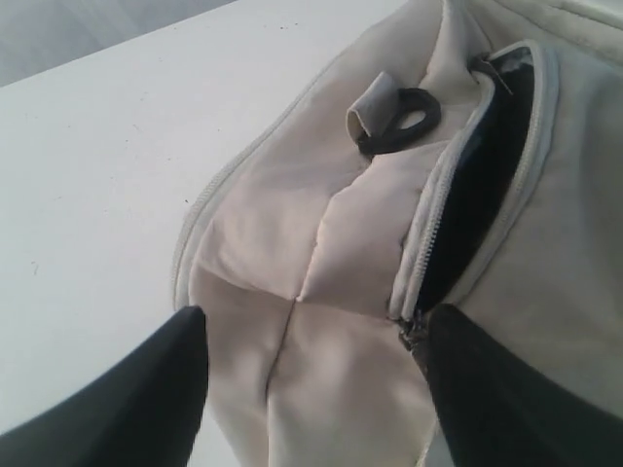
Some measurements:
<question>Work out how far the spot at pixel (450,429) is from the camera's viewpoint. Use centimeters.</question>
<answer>Approximately 10.4 cm.</answer>
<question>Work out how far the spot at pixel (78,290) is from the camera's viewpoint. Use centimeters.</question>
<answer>Approximately 42.2 cm.</answer>
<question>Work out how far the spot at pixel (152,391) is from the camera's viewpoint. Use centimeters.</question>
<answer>Approximately 8.4 cm.</answer>
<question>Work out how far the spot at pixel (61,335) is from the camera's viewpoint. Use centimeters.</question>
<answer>Approximately 40.2 cm.</answer>
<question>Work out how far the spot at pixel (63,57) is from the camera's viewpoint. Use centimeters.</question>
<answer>Approximately 70.4 cm.</answer>
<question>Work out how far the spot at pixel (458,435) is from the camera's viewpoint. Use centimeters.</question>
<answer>Approximately 9.9 cm.</answer>
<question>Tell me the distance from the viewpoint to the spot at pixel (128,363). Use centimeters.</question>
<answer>Approximately 9.0 cm.</answer>
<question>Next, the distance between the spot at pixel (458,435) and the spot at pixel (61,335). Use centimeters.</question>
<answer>Approximately 38.9 cm.</answer>
